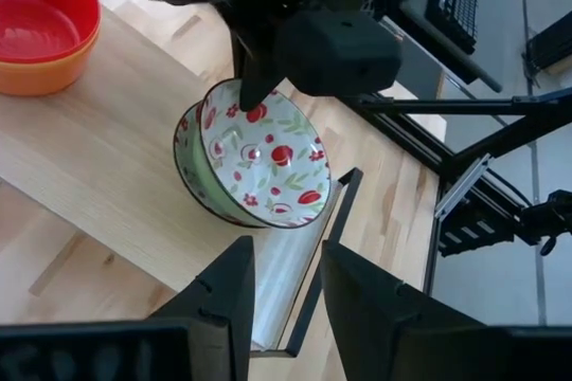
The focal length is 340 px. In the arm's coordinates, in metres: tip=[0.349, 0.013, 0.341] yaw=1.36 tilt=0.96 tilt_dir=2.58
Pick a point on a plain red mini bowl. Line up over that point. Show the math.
Plain red mini bowl: at (7, 31)
Where the gripper would land: (163, 333)
Offset right in the picture ≈ -0.168 m
Offset up in the picture ≈ 0.221 m
Picture right, in the arm's axes = (cos(yaw), sin(yaw)) = (cos(1.36), sin(1.36)) = (0.209, 0.978)
Picture up, in the arm's axes = (-sin(yaw), cos(yaw)) = (-0.978, 0.209)
Move = offset right · picture right + offset up · picture up = -0.168 · (0.209, 0.978) + 0.221 · (-0.978, 0.209) = (-0.251, -0.118) m
Goal = tip + move = (0.349, 0.013) + (-0.251, -0.118) = (0.098, -0.105) m
Distance to move = √((-0.251)² + (-0.118)²) = 0.277 m
Lined up before the move (within 0.02 m)? 0.277 ≥ 0.02, so no
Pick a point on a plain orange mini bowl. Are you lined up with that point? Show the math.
Plain orange mini bowl: at (27, 79)
Where the gripper would land: (163, 333)
Offset right in the picture ≈ -0.133 m
Offset up in the picture ≈ 0.159 m
Picture right, in the arm's axes = (cos(yaw), sin(yaw)) = (cos(1.36), sin(1.36)) = (0.209, 0.978)
Picture up, in the arm's axes = (-sin(yaw), cos(yaw)) = (-0.978, 0.209)
Move = offset right · picture right + offset up · picture up = -0.133 · (0.209, 0.978) + 0.159 · (-0.978, 0.209) = (-0.183, -0.097) m
Goal = tip + move = (0.349, 0.013) + (-0.183, -0.097) = (0.166, -0.084) m
Distance to move = √((-0.183)² + (-0.097)²) = 0.207 m
Lined up (within 0.02 m)? 0.207 ≥ 0.02, so no
